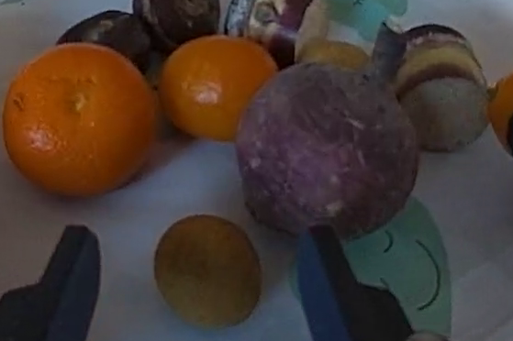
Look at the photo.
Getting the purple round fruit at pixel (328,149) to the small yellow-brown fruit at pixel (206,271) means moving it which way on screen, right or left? left
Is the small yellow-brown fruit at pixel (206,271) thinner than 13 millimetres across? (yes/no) no
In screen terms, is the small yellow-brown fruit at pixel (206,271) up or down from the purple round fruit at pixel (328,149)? down
